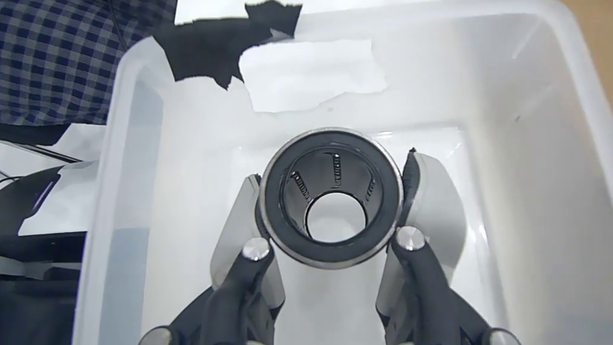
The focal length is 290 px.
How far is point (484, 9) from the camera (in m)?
0.118
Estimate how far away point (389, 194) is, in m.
0.102
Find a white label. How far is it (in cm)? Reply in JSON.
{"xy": [315, 75], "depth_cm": 14.8}
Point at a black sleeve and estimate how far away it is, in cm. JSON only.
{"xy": [331, 207], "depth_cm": 19.7}
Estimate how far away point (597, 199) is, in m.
0.104
